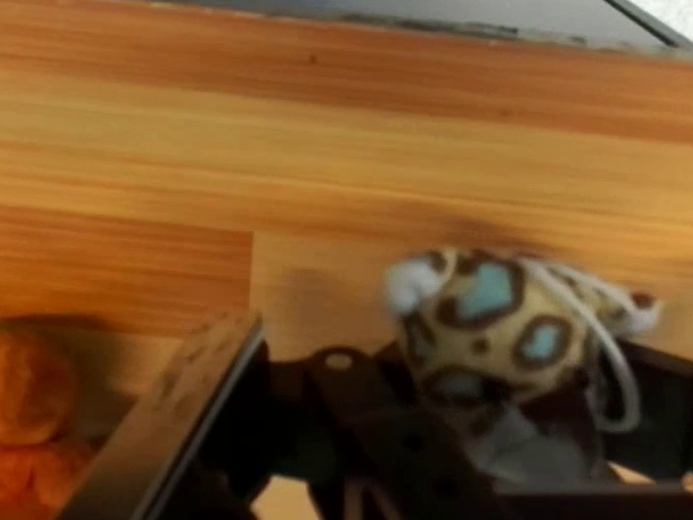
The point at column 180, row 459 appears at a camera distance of 0.091 m.
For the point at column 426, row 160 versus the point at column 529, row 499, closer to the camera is the point at column 529, row 499.
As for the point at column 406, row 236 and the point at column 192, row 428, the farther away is the point at column 406, row 236.
